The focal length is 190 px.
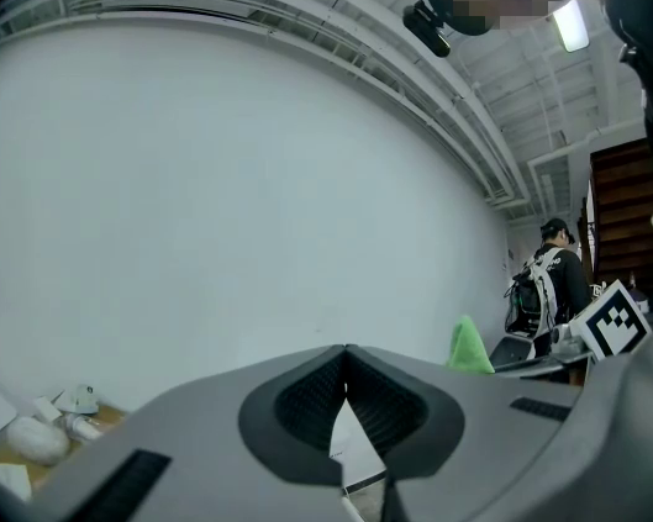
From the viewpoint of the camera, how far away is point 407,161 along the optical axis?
1.168 meters

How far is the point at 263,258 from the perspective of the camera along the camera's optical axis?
2.200 ft

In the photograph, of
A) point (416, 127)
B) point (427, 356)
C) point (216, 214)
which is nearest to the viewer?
point (216, 214)

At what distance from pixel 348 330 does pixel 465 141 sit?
213.7 cm

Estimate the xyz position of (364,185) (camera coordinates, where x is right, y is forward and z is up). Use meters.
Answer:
(0.202, 0.939, 0.405)

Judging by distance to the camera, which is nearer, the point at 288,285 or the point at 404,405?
the point at 404,405

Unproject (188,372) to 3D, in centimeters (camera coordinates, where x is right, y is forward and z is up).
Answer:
(-46.7, 49.9, -37.2)

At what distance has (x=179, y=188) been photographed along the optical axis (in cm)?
55.8

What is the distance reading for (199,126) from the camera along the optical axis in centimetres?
59.8

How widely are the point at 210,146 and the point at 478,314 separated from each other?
7.439 ft

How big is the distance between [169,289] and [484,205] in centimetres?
300.3

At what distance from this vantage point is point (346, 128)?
94.6cm

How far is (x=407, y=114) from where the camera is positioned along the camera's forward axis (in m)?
1.274

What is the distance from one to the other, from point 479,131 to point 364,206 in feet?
4.887

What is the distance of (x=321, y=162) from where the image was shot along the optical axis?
83.8cm

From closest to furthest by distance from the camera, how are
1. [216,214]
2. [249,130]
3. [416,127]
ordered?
[216,214], [249,130], [416,127]

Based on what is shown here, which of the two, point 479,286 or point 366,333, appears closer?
point 366,333

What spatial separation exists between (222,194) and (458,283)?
1628 millimetres

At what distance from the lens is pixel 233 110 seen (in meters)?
0.668

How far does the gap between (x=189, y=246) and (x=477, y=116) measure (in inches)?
83.46

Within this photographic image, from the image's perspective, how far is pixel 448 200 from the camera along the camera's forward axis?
4.502 ft

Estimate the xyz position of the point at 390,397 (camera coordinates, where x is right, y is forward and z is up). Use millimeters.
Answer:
(27, 69, -61)

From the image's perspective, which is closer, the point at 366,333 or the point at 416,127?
the point at 366,333
